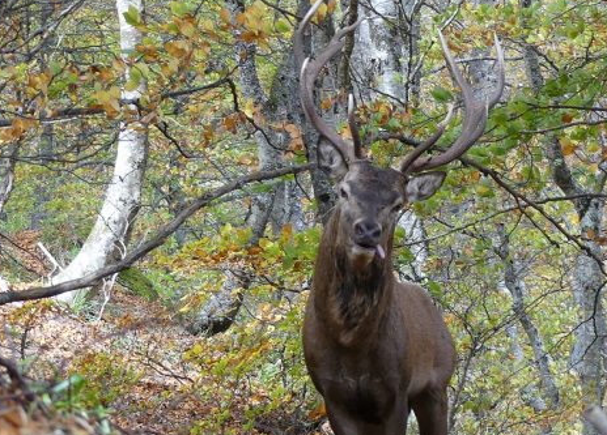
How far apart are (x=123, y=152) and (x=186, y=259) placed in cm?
779

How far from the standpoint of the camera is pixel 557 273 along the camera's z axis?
48361mm

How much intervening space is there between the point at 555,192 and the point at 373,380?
2078 centimetres

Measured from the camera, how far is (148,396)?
2439 centimetres

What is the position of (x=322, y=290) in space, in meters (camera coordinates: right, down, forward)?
(0.13, 0.49, 15.85)

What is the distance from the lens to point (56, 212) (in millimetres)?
47112

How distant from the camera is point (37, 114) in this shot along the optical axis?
1639 centimetres

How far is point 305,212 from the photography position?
31.4 meters

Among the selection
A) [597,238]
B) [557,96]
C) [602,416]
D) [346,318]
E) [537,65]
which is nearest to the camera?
[602,416]

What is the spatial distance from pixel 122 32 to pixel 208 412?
794 centimetres

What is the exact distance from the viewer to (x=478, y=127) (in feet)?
55.6

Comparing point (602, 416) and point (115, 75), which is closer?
point (602, 416)

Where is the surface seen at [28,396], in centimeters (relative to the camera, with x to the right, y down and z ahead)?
(-93, 61, 797)

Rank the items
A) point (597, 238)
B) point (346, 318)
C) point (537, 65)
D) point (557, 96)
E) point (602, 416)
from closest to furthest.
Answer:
point (602, 416), point (346, 318), point (557, 96), point (597, 238), point (537, 65)

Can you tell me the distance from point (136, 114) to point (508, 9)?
440 cm

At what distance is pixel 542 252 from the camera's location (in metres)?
34.3

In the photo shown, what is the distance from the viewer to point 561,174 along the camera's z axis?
27.8 m

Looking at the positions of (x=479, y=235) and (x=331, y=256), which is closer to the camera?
(x=331, y=256)

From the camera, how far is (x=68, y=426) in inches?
306

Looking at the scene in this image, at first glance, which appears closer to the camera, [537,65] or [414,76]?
[414,76]

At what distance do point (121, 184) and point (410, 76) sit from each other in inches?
382

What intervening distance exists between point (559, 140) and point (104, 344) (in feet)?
23.7

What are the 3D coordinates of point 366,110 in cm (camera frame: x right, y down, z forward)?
(54, -91, 2007)
